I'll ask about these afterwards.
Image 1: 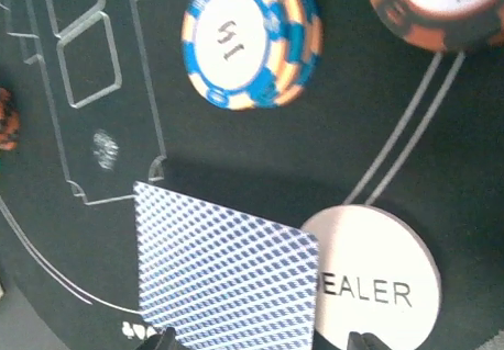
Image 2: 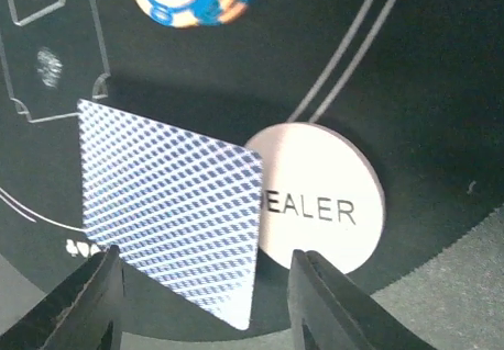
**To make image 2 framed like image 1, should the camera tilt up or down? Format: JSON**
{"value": "up"}

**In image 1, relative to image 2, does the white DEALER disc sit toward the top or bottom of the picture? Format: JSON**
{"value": "bottom"}

